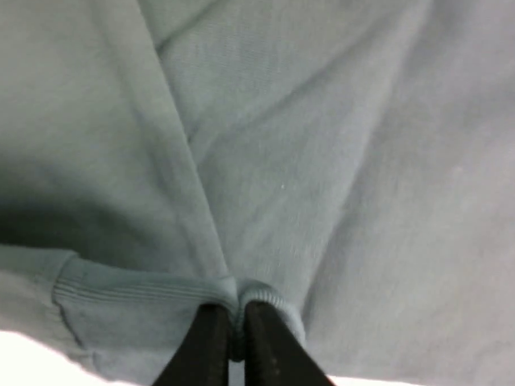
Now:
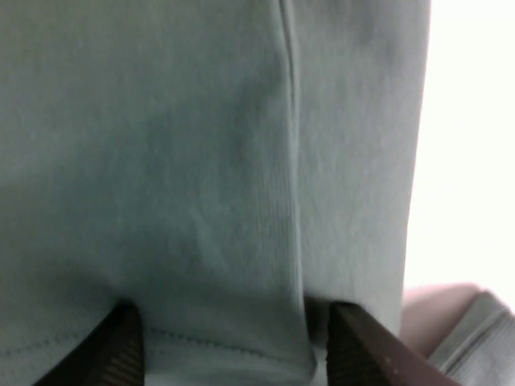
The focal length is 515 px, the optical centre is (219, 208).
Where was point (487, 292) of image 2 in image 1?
out of view
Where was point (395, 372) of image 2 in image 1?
on the gripper
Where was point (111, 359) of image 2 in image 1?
on the gripper
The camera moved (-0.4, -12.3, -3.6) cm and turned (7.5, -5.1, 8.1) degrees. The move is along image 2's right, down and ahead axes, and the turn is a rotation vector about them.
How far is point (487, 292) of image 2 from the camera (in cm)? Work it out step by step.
Same point in image 1: out of view, so can't triangulate
Estimated depth ≈ 15.2 cm
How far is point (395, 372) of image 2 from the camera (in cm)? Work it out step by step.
Same point in image 1: it moves with the camera, so can't triangulate
Estimated depth ≈ 8.4 cm
